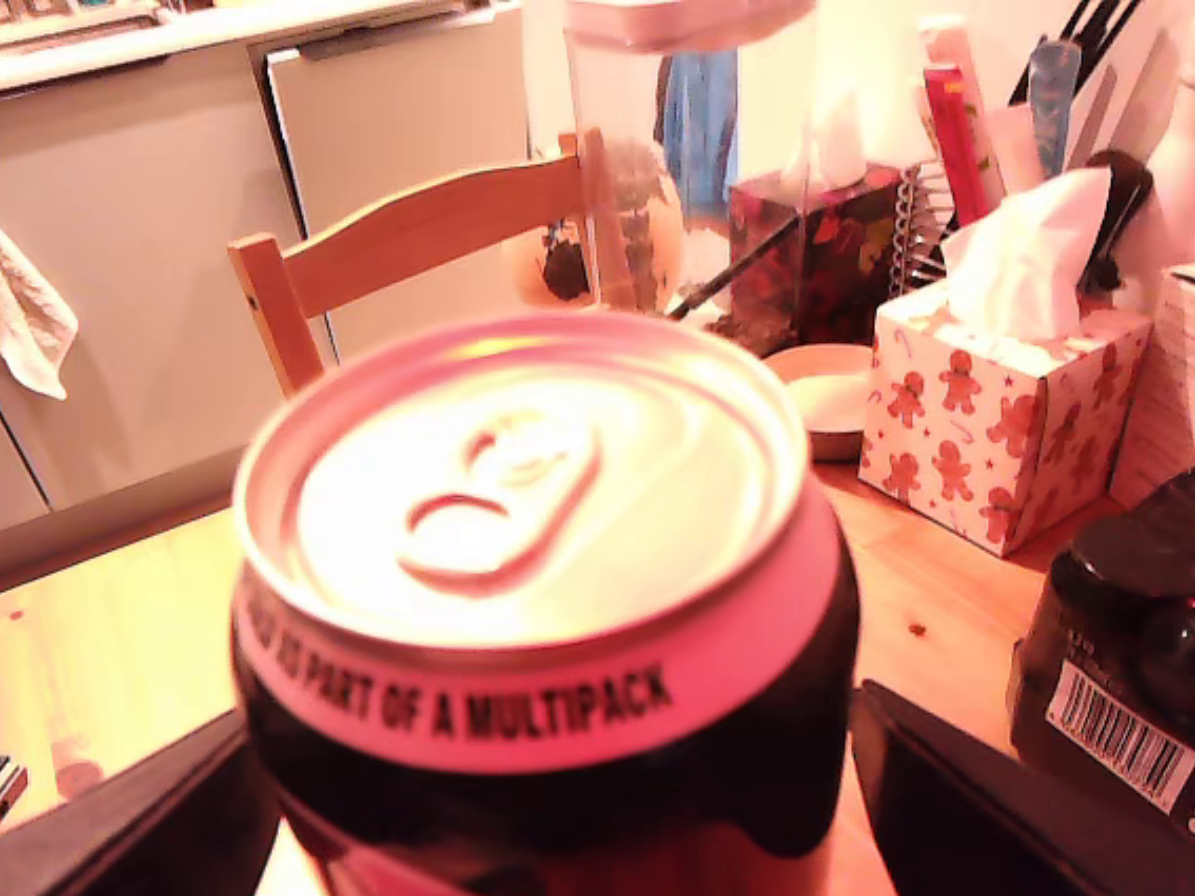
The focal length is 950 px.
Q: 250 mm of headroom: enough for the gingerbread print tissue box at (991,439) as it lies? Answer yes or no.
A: yes
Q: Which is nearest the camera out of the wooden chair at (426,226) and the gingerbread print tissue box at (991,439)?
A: the gingerbread print tissue box
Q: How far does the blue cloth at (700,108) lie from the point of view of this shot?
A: approximately 713 mm
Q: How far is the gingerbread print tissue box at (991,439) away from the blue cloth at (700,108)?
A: approximately 342 mm
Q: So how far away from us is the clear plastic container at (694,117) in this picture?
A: approximately 710 mm
